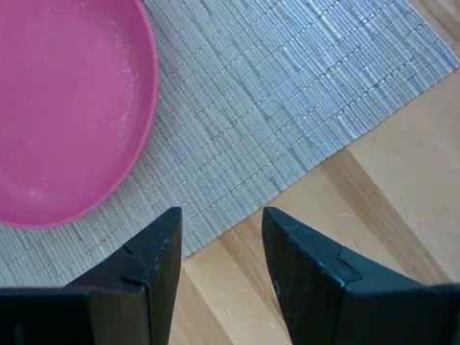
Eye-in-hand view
wrist-cam gripper alignment to the plate at column 38, row 105 (centimetres): left by 13.4, up by 1.9
the plate at column 38, row 105 camera depth (centimetres): 23.8
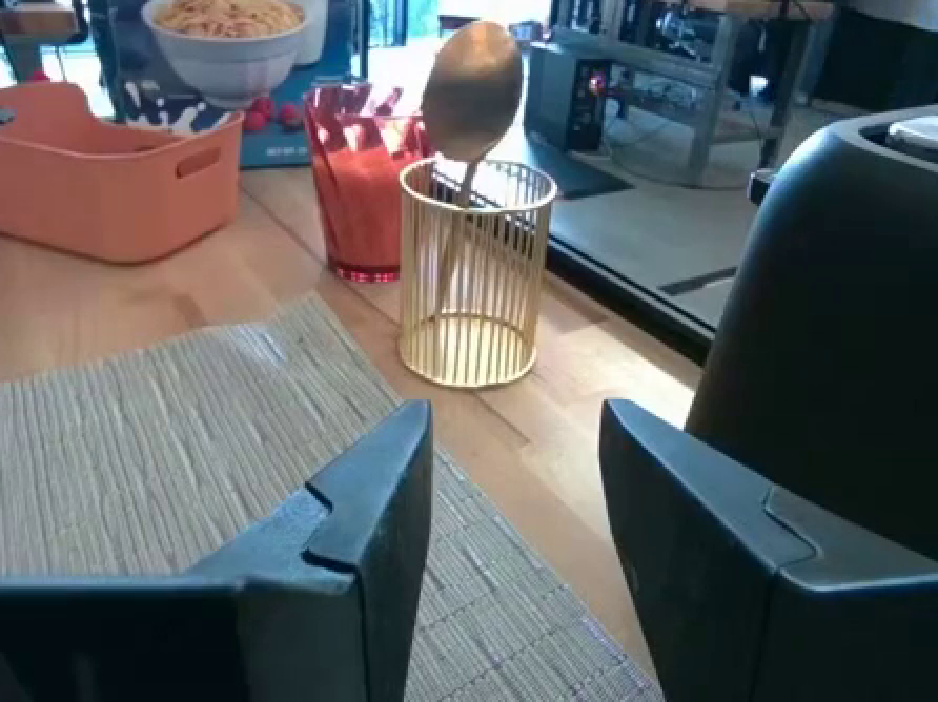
wrist-cam gripper alignment to the spoon at column 476, row 89 (centimetres): left by 0.7, up by 4.6
the spoon at column 476, row 89 camera depth (centimetres): 29.3
